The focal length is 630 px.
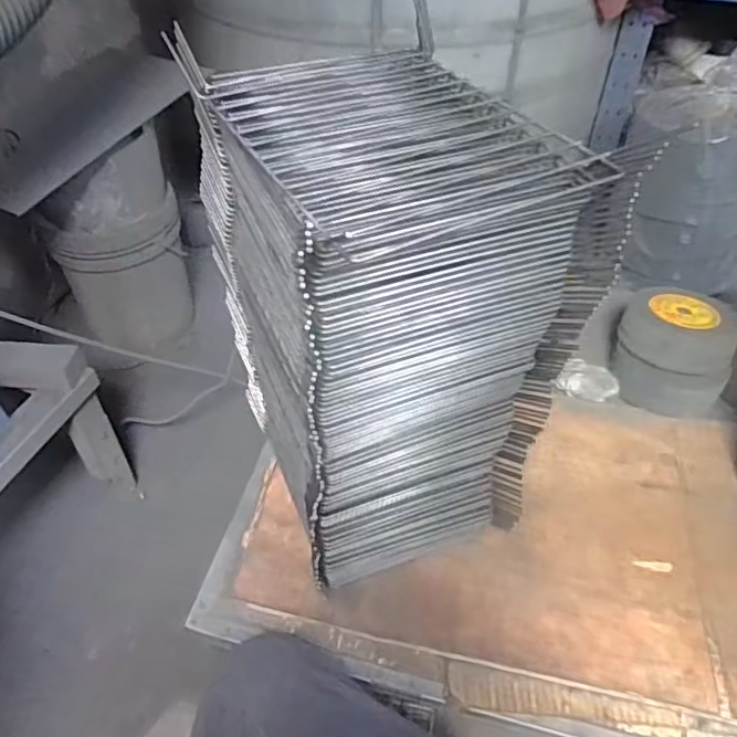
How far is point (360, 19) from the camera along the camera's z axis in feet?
4.274

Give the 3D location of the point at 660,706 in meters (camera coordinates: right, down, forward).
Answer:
(0.273, 0.317, 0.611)

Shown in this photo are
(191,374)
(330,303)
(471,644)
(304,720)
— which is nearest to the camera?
(330,303)

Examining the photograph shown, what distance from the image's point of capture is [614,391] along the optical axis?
0.863 m

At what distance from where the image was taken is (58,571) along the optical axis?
1166mm

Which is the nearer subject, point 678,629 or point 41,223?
point 678,629

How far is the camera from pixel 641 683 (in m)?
0.620

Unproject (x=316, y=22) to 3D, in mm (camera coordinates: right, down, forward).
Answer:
(-110, -732, 1314)

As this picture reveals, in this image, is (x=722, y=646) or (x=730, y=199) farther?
(x=730, y=199)

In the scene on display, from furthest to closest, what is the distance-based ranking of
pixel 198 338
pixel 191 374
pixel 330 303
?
pixel 198 338
pixel 191 374
pixel 330 303

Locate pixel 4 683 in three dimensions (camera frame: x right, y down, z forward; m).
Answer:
(-0.587, 0.509, 1.008)

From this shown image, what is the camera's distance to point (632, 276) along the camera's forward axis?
1.618 metres

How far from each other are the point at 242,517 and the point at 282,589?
0.101 m

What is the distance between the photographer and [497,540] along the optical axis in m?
0.715

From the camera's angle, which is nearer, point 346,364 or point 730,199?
point 346,364

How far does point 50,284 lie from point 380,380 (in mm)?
1450

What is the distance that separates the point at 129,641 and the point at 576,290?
1.047 m

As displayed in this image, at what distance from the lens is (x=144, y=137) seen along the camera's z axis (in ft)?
4.205

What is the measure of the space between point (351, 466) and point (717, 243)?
4.552 feet

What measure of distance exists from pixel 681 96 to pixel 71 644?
5.735 feet

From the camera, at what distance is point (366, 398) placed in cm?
46.4

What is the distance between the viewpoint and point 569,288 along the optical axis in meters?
0.450

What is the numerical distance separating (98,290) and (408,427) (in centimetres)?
115.0
